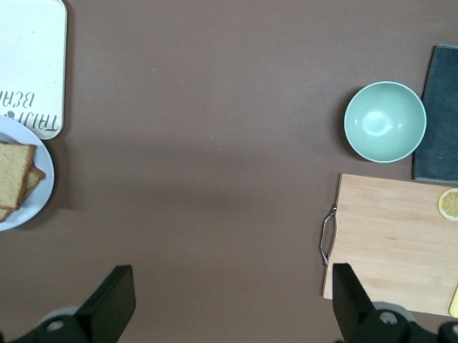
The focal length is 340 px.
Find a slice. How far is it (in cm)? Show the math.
Location: (454, 202)
Endpoints: (455, 188), (455, 219)
Size in the image = 219 - 188 = 31 px
True size ≈ 5.7 cm
Distance = focal length × true size / size in the image = 340 × 5.7 / 31 = 62.5 cm
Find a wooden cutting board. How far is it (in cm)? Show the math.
Location: (404, 250)
Endpoints: (414, 310), (433, 184)
Size in the image = √((433 - 414)² + (310 - 184)²) = 127 px
True size ≈ 23.5 cm
Distance = focal length × true size / size in the image = 340 × 23.5 / 127 = 62.9 cm
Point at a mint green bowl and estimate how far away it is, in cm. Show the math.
Location: (385, 123)
Endpoints: (344, 121), (426, 121)
Size in the image = 426 - 344 = 82 px
True size ≈ 13.1 cm
Distance = focal length × true size / size in the image = 340 × 13.1 / 82 = 54.3 cm
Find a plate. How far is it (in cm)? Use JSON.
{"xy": [2, 128], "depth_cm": 63.4}
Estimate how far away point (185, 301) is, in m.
0.646
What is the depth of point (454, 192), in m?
0.591
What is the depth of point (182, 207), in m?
0.630
